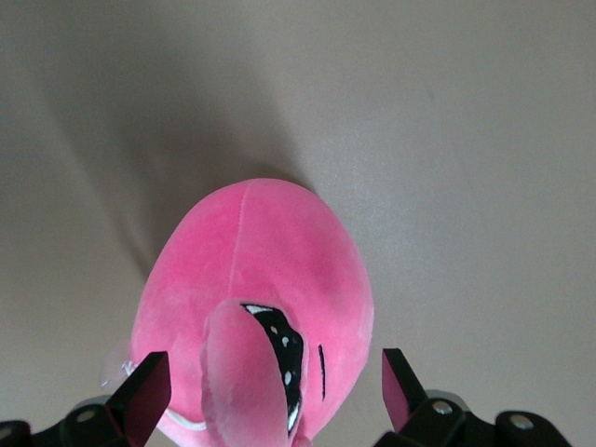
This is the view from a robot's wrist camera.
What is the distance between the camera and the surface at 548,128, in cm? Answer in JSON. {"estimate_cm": 28.4}
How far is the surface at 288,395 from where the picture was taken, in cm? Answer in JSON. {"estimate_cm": 14.6}
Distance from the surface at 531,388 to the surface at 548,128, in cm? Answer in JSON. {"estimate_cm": 23.4}
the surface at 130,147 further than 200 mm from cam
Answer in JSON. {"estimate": true}
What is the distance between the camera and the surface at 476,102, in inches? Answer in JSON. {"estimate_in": 11.0}
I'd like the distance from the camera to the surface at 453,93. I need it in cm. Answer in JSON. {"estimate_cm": 27.7}
